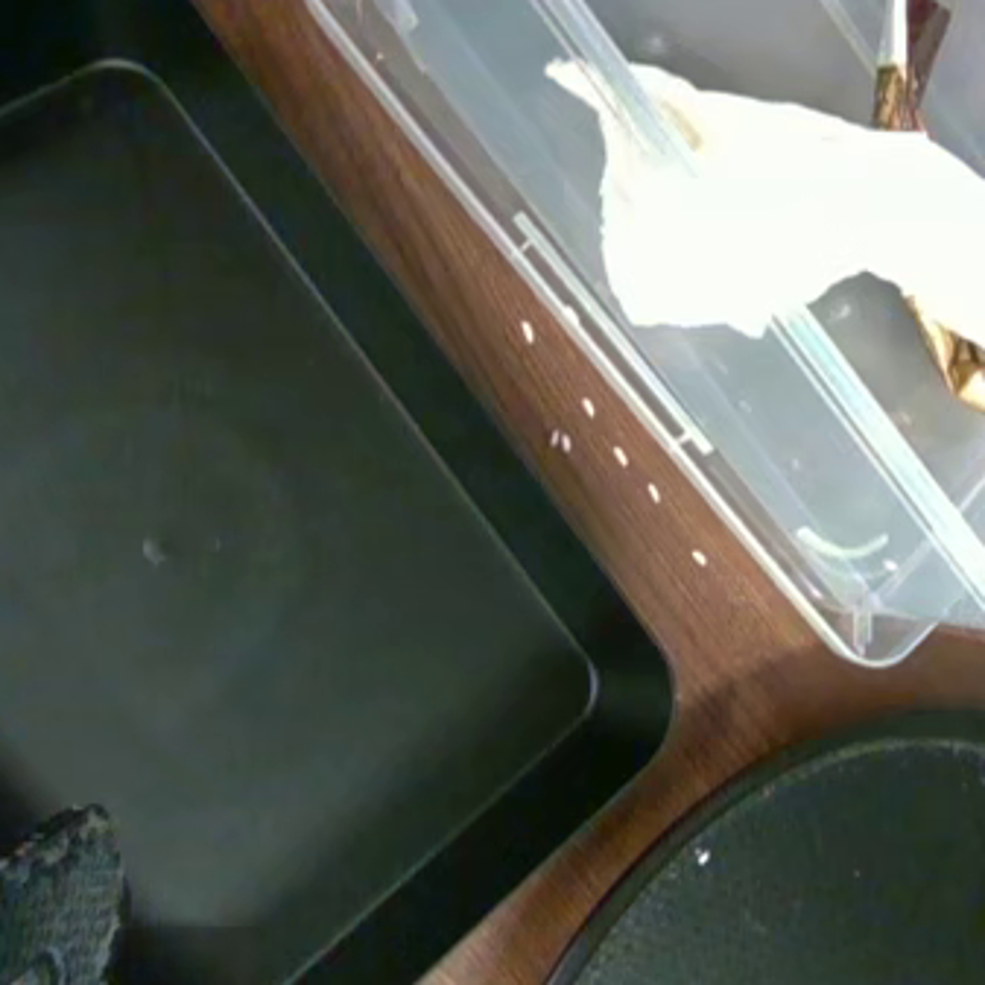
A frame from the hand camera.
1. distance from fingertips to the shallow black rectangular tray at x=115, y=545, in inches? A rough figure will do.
9
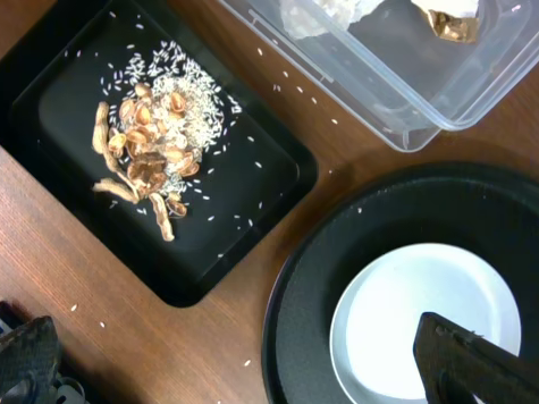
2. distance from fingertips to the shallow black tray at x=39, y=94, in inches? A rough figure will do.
14
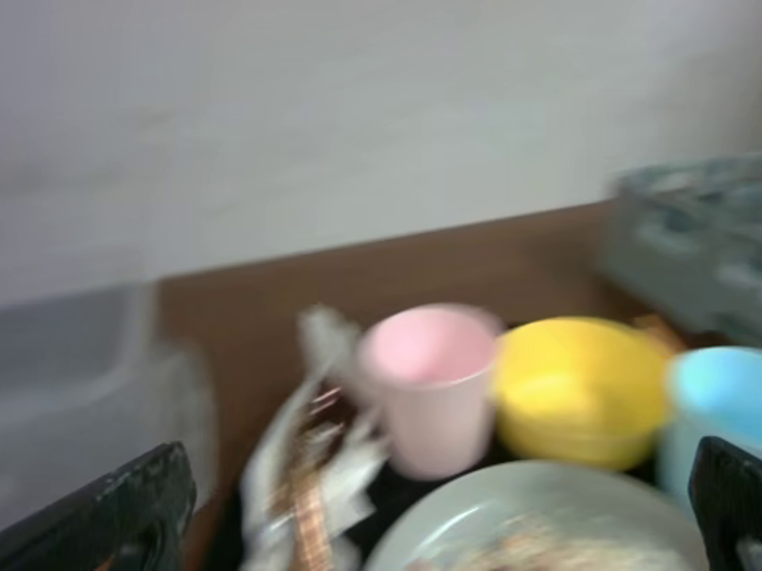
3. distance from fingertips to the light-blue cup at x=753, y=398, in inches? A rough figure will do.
10
